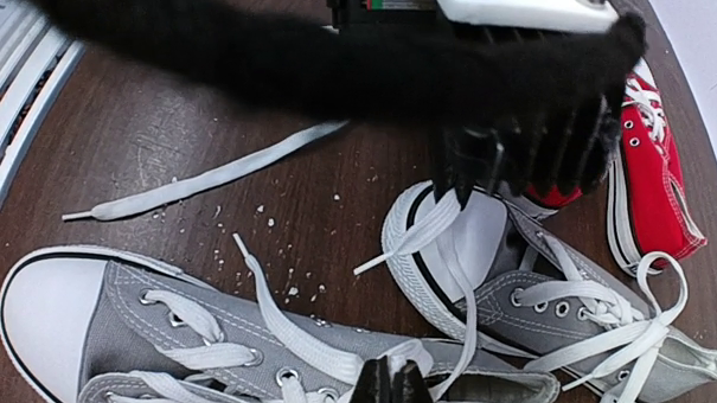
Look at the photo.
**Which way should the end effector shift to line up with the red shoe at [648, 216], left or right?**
right

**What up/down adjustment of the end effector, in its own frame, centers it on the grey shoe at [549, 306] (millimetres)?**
Move the gripper 64 millimetres down.

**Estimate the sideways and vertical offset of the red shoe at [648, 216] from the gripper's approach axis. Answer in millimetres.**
Shift 196 millimetres right and 54 millimetres down.

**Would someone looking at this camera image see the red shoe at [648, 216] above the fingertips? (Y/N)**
Y.

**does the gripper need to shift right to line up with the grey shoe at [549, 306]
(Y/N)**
Y

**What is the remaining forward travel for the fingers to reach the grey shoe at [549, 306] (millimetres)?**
86 millimetres.

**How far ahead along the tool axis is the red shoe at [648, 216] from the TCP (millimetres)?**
I'd say 157 millimetres.

